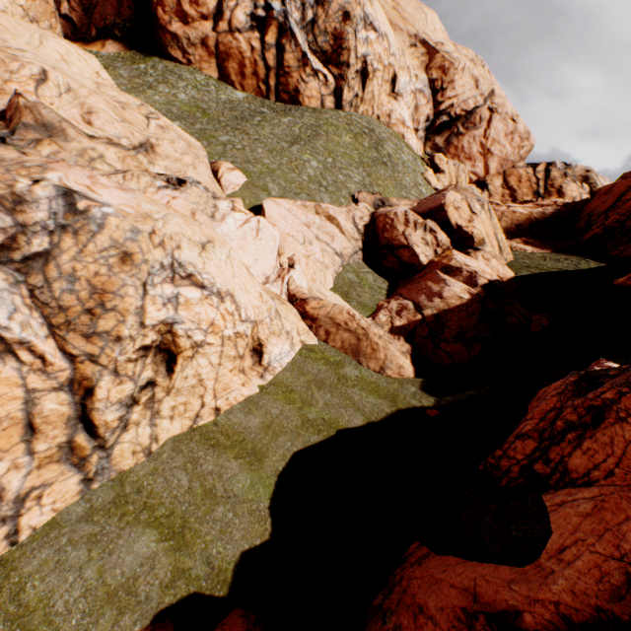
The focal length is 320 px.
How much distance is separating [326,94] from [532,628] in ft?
164

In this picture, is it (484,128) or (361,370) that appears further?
(484,128)

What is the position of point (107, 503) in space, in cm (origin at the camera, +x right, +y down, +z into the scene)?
(-610, 552, 927)

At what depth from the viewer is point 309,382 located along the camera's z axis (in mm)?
14539

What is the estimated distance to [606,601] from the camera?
5.38m

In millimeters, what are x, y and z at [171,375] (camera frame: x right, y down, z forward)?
(-4718, 1948, 10305)

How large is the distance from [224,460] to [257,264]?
405 inches

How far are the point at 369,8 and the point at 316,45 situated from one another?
27.1 feet

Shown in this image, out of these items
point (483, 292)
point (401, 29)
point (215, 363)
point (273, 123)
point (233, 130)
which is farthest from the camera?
point (401, 29)

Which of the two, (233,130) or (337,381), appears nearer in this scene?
(337,381)

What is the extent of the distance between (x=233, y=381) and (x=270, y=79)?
4173 cm

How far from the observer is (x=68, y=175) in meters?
9.46

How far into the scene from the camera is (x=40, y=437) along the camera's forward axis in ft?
27.3

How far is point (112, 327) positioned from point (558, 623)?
11628 millimetres

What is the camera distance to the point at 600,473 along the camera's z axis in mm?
7254

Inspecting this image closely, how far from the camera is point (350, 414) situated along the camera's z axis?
13.6 meters

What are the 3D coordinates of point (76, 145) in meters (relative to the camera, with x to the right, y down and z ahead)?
(-11.86, -8.44, 15.66)

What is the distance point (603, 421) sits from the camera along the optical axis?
7.82m

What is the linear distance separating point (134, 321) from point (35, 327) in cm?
227

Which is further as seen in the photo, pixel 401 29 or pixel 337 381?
pixel 401 29

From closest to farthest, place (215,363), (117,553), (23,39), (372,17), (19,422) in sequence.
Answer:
(19,422)
(117,553)
(215,363)
(23,39)
(372,17)

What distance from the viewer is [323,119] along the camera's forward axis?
1524 inches

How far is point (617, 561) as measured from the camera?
5.66 meters
